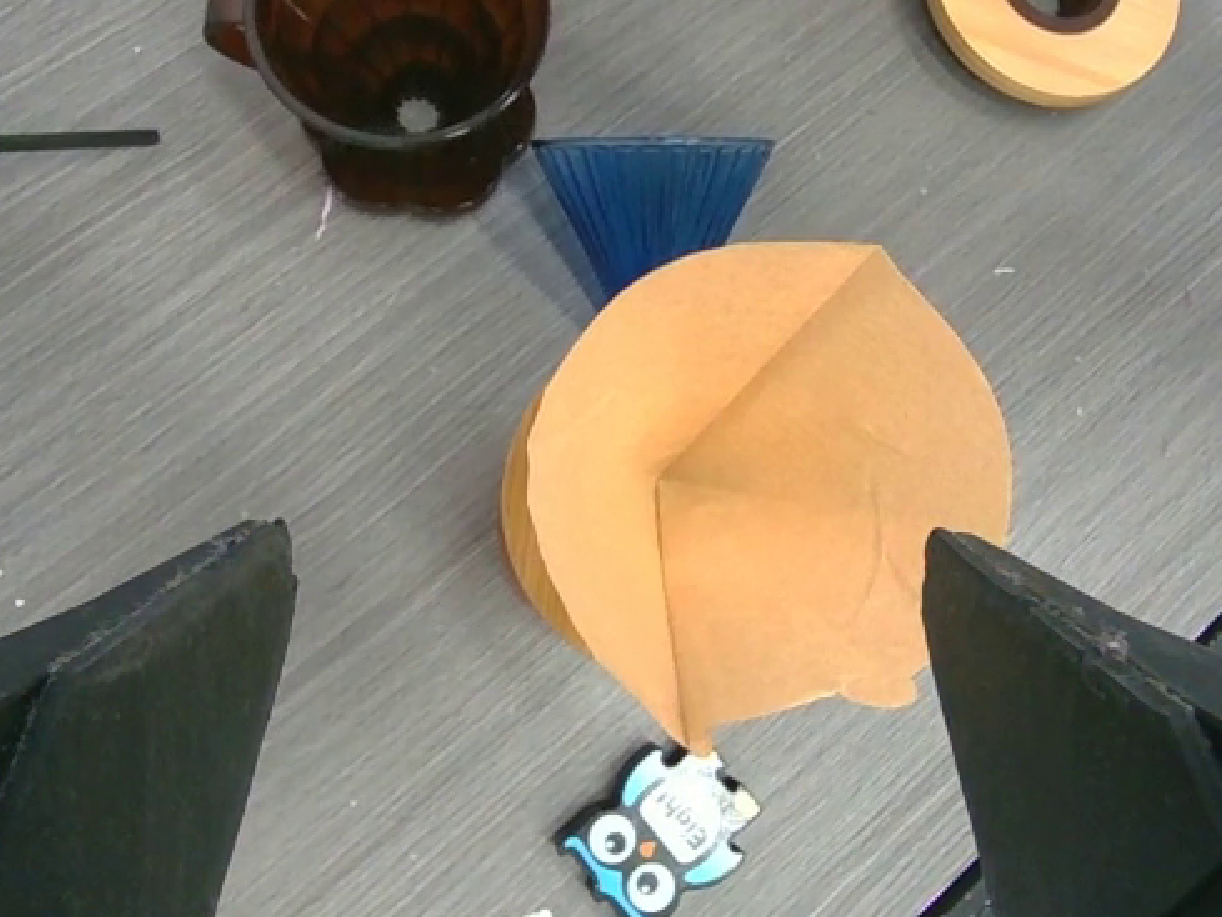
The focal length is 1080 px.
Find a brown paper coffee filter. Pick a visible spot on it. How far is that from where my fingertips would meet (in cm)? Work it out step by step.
Where the fingertips would meet: at (603, 546), depth ≈ 14.9 cm
Brown paper coffee filter: at (765, 421), depth ≈ 28.3 cm
Ahead = object depth - fingertip depth = 28.3 - 14.9 = 13.4 cm
Right of the fingertips ≈ 4.0 cm
Down from the fingertips ≈ -1.7 cm
Total distance = sqrt(ahead^2 + right^2 + down^2) = sqrt(13.4^2 + 4.0^2 + (-1.7)^2) = 14.1 cm
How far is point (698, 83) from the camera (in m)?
0.481
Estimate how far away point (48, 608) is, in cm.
40.5
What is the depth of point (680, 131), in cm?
47.6
